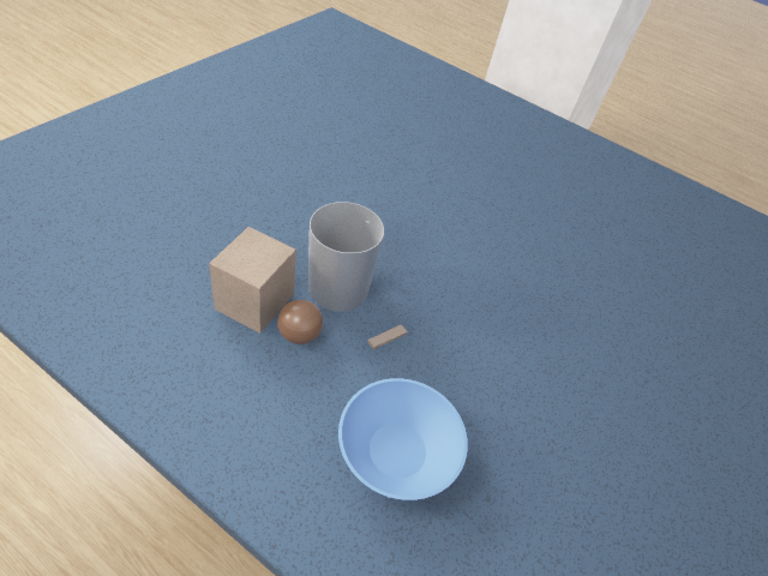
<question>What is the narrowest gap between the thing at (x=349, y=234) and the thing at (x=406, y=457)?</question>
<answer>5.4 inches</answer>
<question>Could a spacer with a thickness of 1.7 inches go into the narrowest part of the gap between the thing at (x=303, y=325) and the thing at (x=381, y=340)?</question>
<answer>Yep</answer>
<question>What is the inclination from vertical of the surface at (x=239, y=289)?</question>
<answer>0 deg</answer>
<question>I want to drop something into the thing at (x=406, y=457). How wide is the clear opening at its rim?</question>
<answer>5.3 inches</answer>
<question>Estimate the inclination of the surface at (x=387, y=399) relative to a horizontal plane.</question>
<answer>47 deg</answer>
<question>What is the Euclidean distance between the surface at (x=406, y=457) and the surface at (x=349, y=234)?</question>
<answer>12.2 inches</answer>
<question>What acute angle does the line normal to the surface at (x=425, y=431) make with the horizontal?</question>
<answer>53 deg</answer>
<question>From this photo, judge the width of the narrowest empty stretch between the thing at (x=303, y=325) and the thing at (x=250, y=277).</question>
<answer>0.6 inches</answer>
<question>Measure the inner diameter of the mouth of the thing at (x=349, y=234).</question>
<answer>3.6 inches</answer>
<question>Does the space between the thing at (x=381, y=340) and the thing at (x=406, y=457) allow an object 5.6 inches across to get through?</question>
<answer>Nope</answer>
